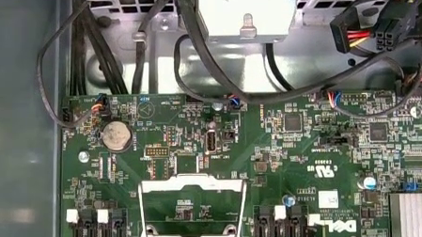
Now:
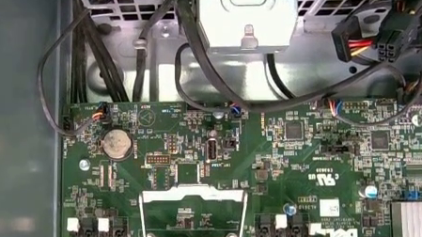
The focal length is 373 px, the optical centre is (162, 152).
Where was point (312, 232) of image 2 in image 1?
[311, 223]
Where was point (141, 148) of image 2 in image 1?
[140, 140]
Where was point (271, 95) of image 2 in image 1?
[270, 87]
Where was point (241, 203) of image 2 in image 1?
[240, 193]
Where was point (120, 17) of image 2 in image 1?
[120, 9]
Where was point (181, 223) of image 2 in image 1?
[181, 214]
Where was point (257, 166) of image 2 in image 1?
[257, 158]
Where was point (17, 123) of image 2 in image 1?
[16, 113]
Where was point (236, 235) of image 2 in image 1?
[235, 226]
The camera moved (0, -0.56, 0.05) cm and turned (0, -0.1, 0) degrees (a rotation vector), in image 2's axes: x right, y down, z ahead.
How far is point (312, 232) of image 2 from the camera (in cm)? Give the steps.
In image 1: (311, 223)
Lens distortion: small
Without the rotation = (311, 223) rotated by (0, 0.1, 0) degrees = (312, 223)
Shift in y = 223 − 232 = -9 px, too small to triangulate
Depth by eye ≈ 23.2 cm
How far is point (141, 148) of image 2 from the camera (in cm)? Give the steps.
In image 1: (140, 140)
Lens distortion: small
Without the rotation = (140, 140) rotated by (0, 0.1, 0) degrees = (141, 140)
Shift in y = 140 − 148 = -8 px, too small to triangulate
Depth by eye ≈ 26.3 cm
